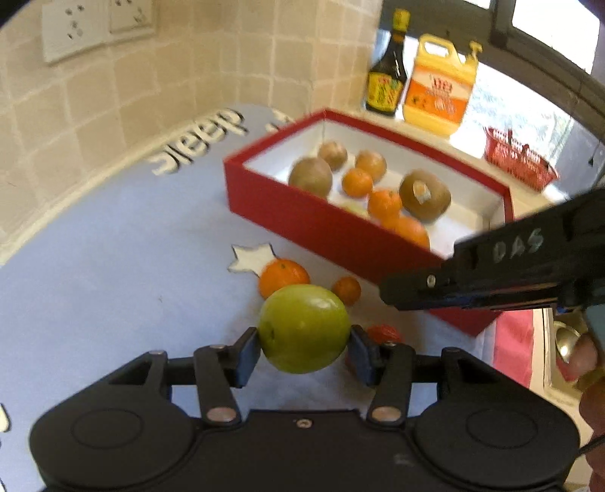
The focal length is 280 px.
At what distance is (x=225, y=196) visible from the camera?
33.1cm

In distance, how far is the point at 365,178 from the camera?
0.333 meters

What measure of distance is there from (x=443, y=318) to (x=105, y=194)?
1.394 ft

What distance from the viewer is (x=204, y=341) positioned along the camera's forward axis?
20.4cm

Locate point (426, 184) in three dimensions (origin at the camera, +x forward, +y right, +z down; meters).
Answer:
(0.306, 0.147, -0.095)

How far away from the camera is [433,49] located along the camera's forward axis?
43.2 cm

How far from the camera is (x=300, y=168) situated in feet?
0.987

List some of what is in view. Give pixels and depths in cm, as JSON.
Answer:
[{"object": "red box", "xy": [302, 221], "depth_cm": 26.2}, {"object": "blue mat", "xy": [113, 288], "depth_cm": 22.3}, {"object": "green apple", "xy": [305, 327], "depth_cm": 12.9}]

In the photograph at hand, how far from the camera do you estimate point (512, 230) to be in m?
0.084

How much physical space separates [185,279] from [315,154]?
279 millimetres

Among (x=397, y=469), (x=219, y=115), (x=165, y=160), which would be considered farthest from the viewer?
(x=219, y=115)

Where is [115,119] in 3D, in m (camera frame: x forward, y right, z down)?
(0.294, -0.266, -0.205)

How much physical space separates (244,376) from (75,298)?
22.2cm

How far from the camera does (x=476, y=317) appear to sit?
0.216 metres

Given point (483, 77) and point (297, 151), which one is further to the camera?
point (483, 77)

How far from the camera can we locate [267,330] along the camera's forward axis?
0.136m

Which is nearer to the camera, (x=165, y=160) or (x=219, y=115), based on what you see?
(x=165, y=160)

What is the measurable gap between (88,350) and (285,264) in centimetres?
18.9
